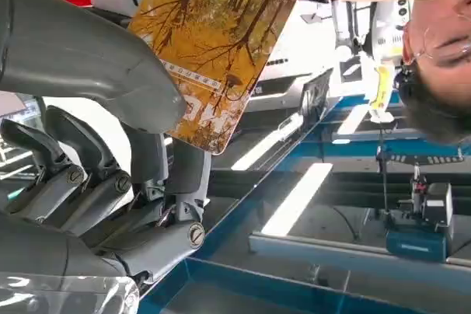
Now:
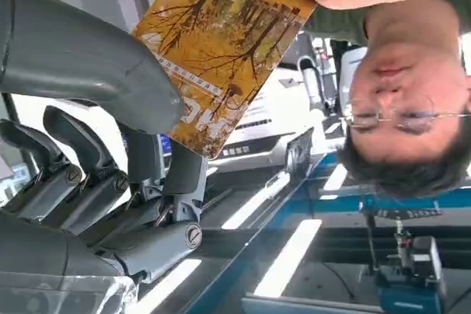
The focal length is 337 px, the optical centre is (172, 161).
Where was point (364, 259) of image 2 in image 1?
[372, 204]
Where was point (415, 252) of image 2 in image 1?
[429, 197]
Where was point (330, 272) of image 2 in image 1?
[337, 214]
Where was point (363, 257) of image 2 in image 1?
[372, 201]
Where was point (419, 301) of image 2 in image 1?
[425, 245]
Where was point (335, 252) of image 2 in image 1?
[343, 195]
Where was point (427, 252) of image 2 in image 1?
[442, 198]
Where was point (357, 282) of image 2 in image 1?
[362, 224]
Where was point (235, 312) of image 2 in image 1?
[241, 248]
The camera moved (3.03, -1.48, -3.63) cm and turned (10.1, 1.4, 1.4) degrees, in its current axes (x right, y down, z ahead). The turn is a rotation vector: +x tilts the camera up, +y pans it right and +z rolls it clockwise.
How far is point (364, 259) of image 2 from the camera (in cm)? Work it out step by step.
Same point in image 1: (372, 204)
Lens distortion: small
Without the rotation = (372, 204) rotated by (-10.1, -1.4, -1.4) degrees = (370, 260)
Shift in x = 370 - 364 = 6 px, too small to triangulate
Depth by eye ≈ 299.1 cm
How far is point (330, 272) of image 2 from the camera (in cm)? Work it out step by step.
Same point in image 1: (337, 214)
Lens distortion: small
Without the rotation = (337, 214) rotated by (-10.1, -1.4, -1.4) degrees = (336, 272)
Shift in x = 336 - 330 = 6 px, too small to triangulate
Depth by eye ≈ 305.4 cm
